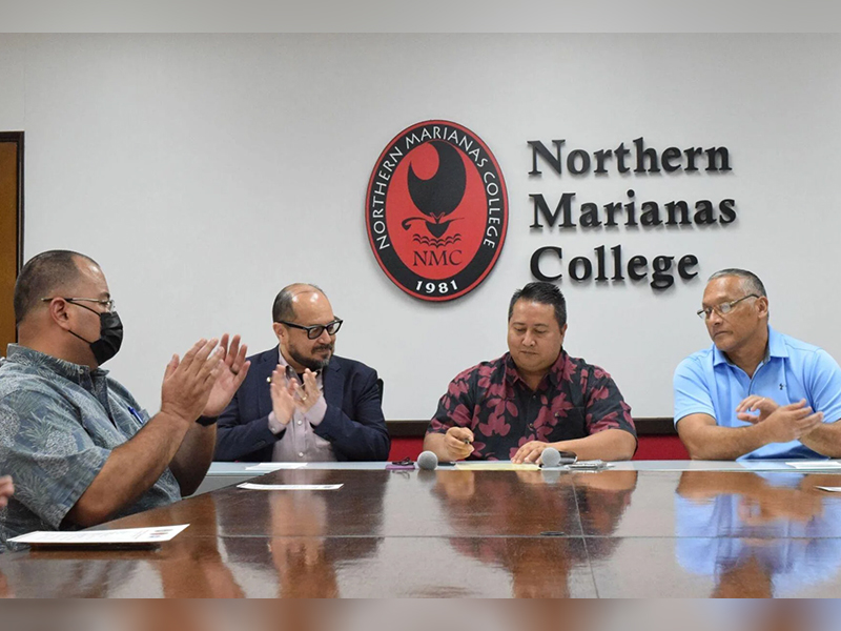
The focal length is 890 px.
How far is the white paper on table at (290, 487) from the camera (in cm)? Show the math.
Edges: (236, 486), (341, 487)
Physical size ≈ 27.2 cm
Size in pixels = sqrt((341 - 236)^2 + (487 - 486)^2) = 105 px
Depth = focal length * physical size / size in pixels = 890 * 27.2 / 105 = 230.6 cm
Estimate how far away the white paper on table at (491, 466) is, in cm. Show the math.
Edges: (453, 466), (539, 466)
Physical size ≈ 27.8 cm
Size in pixels = 539 - 453 = 86 px
Depth = focal length * physical size / size in pixels = 890 * 27.8 / 86 = 287.7 cm
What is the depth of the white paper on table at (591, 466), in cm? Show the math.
Edges: (565, 466), (611, 465)
Physical size ≈ 14.6 cm
Size in pixels = sqrt((611 - 565)^2 + (466 - 465)^2) = 46 px
Depth = focal length * physical size / size in pixels = 890 * 14.6 / 46 = 282.5 cm
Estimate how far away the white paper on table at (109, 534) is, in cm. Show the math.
Edges: (7, 542), (180, 533)
Physical size ≈ 27.0 cm
Size in pixels = sqrt((180 - 7)^2 + (542 - 533)^2) = 173 px
Depth = focal length * physical size / size in pixels = 890 * 27.0 / 173 = 138.9 cm
